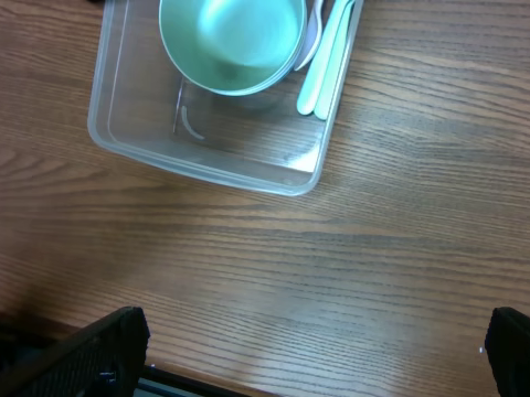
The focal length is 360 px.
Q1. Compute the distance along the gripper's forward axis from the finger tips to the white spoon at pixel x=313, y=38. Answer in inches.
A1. 11.4 inches

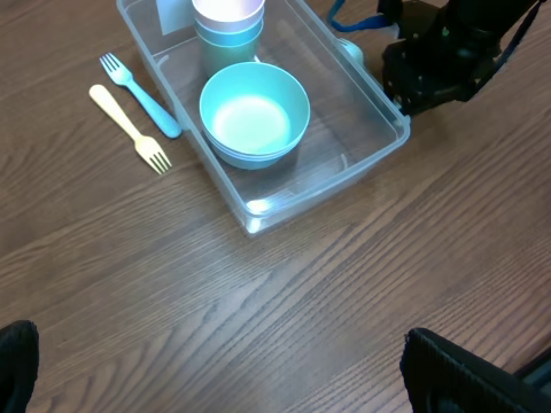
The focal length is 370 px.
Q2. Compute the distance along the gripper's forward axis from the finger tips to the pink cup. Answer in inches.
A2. 13.9 inches

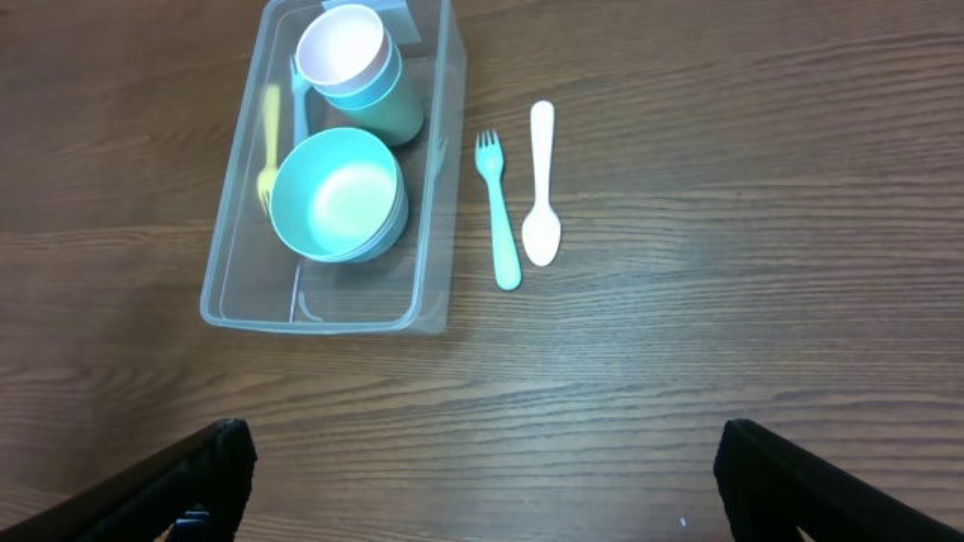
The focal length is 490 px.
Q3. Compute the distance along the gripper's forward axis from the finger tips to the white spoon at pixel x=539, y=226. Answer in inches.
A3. 13.0 inches

